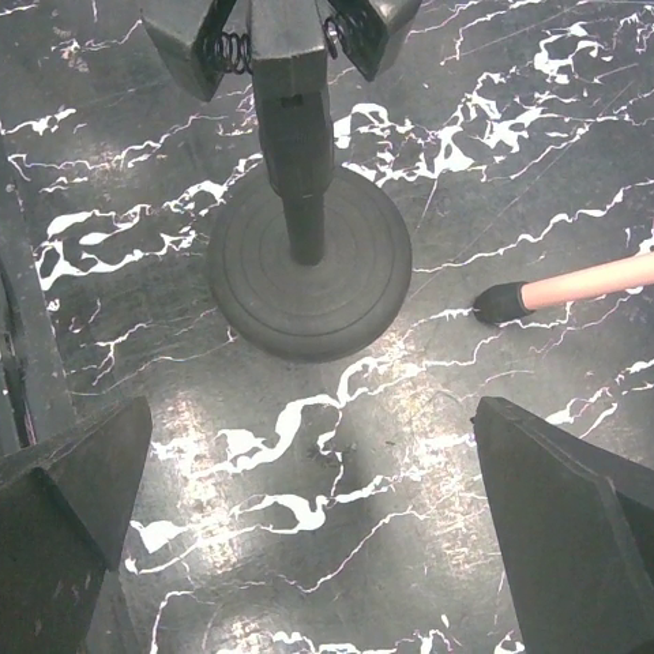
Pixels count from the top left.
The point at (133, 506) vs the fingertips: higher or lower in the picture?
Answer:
Lower.
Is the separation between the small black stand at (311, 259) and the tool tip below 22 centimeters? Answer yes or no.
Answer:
Yes.
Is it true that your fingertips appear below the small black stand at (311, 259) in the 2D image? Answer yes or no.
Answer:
Yes.
